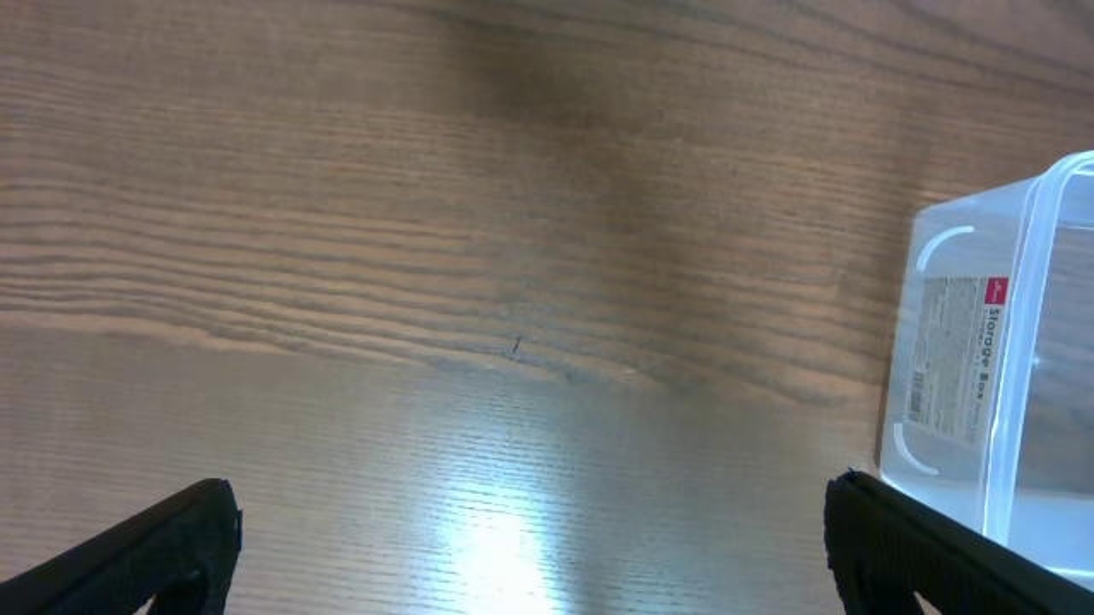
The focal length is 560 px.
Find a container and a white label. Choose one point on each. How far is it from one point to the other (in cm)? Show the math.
Container: pixel (988, 402), depth: about 22.7 cm
White label: pixel (951, 378), depth: about 25.7 cm
Gap in the image plane: about 0.9 cm
Depth gap = 25.7 - 22.7 = 3.0 cm
Straight-line distance = sqrt(gap in the image plane^2 + depth gap^2) = sqrt(0.9^2 + 3.0^2) = 3.1 cm
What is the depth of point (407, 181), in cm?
31.3
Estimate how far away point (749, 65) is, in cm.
31.2
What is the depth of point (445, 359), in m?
0.319
